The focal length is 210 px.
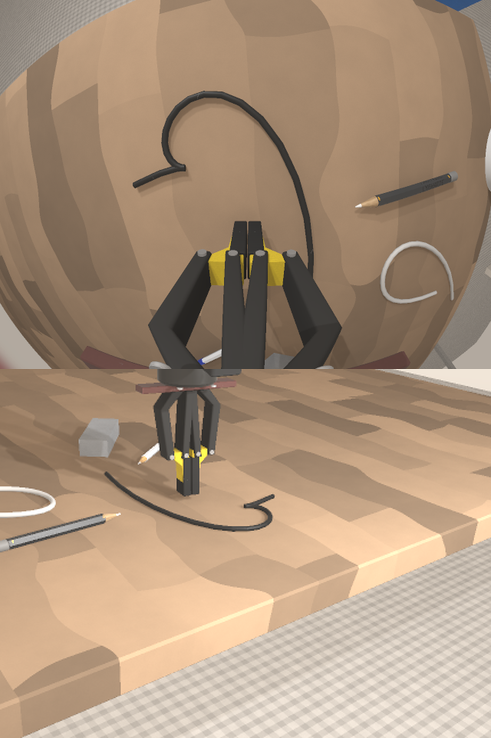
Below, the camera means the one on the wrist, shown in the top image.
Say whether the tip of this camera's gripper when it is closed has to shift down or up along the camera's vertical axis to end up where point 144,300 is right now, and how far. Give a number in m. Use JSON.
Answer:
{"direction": "down", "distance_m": 0.080}

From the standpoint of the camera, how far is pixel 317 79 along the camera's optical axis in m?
0.125

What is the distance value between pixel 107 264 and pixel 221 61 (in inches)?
7.78

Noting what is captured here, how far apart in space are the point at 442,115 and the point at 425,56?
0.178 feet

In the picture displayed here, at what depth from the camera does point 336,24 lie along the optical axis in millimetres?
114

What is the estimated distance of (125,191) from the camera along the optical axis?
14.5 centimetres

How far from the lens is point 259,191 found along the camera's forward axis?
0.143 metres

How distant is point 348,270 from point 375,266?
28 mm

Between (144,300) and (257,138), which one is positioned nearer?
(257,138)

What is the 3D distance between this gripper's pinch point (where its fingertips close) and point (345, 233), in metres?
0.076

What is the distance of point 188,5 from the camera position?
0.372 ft

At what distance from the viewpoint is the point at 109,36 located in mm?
117

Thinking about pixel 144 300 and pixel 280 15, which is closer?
pixel 280 15

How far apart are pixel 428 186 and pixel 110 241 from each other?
0.904ft

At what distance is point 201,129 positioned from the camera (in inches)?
5.30

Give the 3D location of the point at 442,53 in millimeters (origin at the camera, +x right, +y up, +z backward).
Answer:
(185, 123, -110)

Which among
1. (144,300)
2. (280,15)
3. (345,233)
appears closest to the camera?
(280,15)

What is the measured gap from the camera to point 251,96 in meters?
0.129

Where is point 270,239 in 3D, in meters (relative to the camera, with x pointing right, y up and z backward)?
(0.019, -0.040, -0.150)

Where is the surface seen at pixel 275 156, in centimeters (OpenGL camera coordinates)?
(1.9, 1.8, -13.7)

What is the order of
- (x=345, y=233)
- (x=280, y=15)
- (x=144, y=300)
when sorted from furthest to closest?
(x=144, y=300), (x=345, y=233), (x=280, y=15)

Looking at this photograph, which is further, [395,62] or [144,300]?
[144,300]

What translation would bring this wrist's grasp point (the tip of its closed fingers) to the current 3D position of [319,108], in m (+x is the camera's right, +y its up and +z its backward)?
(0.047, 0.083, 0.011)

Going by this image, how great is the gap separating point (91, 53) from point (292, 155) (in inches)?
7.21

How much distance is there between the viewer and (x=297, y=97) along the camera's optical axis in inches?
5.06

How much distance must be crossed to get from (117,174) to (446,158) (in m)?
0.283
